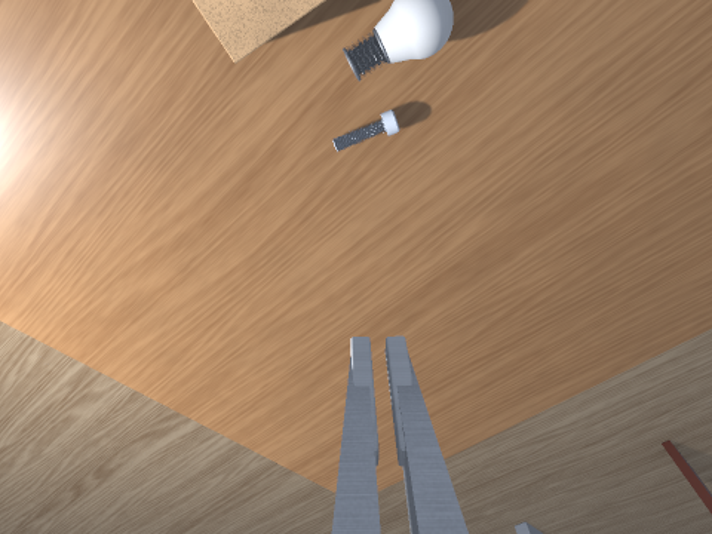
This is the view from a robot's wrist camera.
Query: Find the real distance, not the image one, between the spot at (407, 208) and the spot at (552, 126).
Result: approx 14.0 cm
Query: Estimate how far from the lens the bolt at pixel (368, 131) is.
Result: Maybe 34.4 cm.
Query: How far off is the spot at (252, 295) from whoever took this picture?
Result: It's roughly 45.0 cm from the lens.
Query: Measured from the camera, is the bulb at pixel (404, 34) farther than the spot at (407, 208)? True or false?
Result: false
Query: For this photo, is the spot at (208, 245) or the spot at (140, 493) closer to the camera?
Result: The closer one is the spot at (208, 245).
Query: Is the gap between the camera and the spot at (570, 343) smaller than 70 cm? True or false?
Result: true
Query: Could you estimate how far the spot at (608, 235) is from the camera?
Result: 43.5 cm or so.
